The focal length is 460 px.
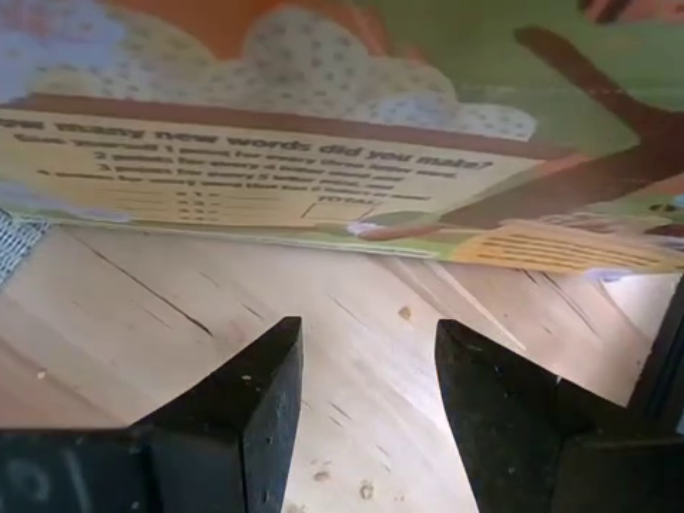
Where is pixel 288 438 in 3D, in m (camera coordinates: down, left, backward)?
(0.037, 0.011, -0.094)

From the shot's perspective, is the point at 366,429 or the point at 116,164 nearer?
the point at 116,164

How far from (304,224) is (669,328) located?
0.575 feet

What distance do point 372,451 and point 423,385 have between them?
2.6 cm

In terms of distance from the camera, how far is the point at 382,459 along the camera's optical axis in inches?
5.55

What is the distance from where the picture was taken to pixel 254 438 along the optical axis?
0.066 meters

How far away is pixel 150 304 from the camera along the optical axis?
0.120 m

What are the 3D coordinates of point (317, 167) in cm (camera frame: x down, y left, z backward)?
(-1.4, 0.4, -7.3)

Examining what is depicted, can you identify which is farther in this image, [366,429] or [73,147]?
[366,429]

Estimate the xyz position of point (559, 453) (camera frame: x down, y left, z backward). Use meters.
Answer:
(0.026, -0.029, -0.062)

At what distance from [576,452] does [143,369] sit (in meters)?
0.100

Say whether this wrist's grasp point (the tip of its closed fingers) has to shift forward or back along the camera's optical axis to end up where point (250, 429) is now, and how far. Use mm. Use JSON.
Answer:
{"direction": "back", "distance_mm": 46}

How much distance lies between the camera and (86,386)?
0.112 m

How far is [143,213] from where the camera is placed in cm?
10.4

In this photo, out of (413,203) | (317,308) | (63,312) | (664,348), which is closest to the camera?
(413,203)

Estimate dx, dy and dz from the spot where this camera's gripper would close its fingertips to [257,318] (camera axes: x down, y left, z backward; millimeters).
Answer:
(-2, 32, -22)

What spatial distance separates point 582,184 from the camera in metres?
0.077

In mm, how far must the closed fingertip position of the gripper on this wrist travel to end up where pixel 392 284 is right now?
43

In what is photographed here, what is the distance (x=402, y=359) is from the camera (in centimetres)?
14.8

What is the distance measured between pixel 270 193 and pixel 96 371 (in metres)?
0.068

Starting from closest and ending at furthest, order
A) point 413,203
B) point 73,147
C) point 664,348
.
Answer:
point 73,147
point 413,203
point 664,348

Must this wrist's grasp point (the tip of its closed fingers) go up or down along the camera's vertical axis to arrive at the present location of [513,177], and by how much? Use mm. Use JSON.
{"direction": "up", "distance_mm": 32}

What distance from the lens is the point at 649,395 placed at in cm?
18.4

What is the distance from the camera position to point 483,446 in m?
0.084

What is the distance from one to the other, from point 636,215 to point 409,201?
0.153 ft

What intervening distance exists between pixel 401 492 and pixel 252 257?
8.5cm

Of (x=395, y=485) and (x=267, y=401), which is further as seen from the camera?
(x=395, y=485)
